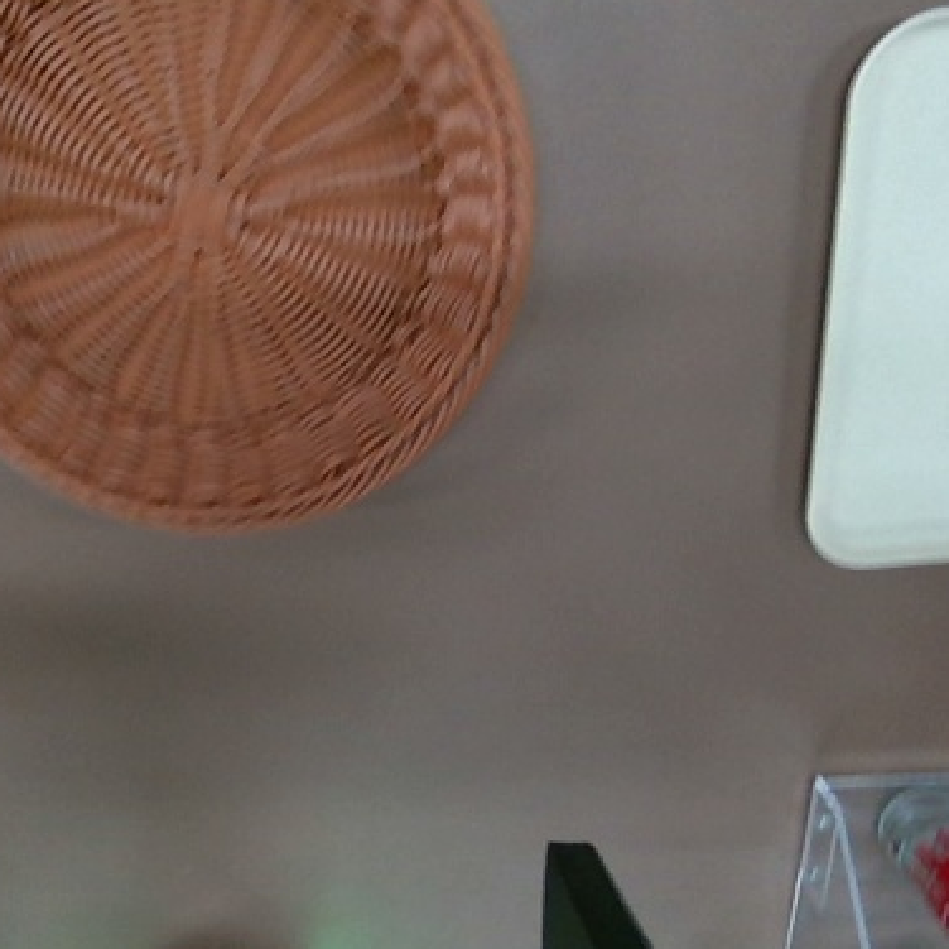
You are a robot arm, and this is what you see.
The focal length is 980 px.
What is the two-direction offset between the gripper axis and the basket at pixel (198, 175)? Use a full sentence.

To center the basket at pixel (198, 175) on the tool axis, the gripper moves 2.0 in left and 6.8 in up.

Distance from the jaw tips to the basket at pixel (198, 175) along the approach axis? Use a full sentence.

The remaining forward travel before the fingers are even with the basket at pixel (198, 175) is 12.7 in.

